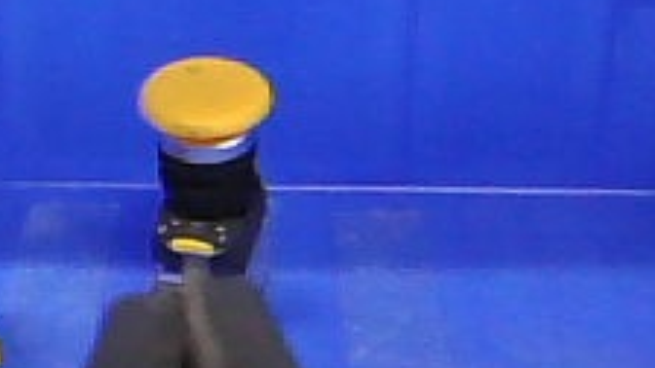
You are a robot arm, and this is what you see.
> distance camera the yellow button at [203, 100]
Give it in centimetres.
40.0
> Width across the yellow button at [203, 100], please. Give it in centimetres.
3.7
